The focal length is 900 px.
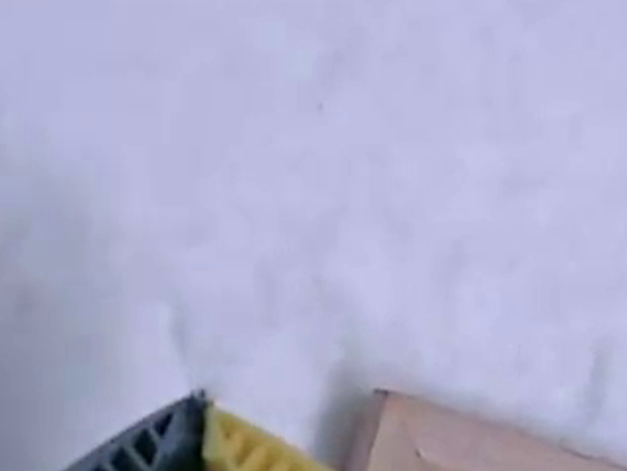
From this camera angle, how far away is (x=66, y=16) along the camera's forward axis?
0.137m

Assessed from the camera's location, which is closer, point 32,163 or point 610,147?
point 32,163

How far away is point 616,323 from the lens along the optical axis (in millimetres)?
158

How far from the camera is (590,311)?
0.515ft

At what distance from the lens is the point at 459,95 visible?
0.155 m

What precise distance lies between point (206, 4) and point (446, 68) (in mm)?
42

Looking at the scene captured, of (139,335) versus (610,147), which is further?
(610,147)

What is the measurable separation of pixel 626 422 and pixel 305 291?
59 millimetres

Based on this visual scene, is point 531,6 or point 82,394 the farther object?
point 531,6

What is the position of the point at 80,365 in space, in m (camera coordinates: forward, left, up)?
(0.131, 0.035, -0.019)

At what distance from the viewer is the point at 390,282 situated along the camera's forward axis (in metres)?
0.147

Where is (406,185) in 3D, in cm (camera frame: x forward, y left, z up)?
(15.0, -1.5, 0.8)

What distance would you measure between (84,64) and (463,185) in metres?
0.065

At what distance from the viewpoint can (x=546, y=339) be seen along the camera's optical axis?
15.4 centimetres

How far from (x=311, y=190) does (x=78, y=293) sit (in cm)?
4.1

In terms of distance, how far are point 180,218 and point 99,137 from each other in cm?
1.8

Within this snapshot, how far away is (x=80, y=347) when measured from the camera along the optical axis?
5.18 inches

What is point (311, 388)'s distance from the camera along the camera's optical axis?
5.56 inches

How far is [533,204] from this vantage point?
15.6 centimetres

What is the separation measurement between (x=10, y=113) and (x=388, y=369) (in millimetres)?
71

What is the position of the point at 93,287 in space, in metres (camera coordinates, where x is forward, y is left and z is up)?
(0.133, 0.033, -0.008)
